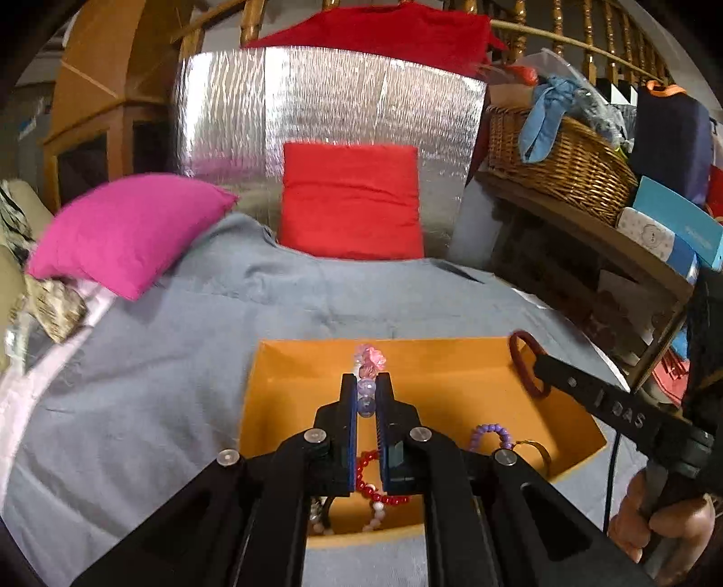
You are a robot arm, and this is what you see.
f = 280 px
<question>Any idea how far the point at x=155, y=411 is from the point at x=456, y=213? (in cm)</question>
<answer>99.6 cm</answer>
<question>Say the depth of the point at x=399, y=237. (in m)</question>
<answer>0.719 m</answer>
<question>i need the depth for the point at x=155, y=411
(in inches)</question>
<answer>9.3 in</answer>
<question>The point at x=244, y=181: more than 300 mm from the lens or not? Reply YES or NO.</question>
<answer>YES</answer>
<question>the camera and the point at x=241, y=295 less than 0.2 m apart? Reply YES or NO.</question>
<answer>NO</answer>
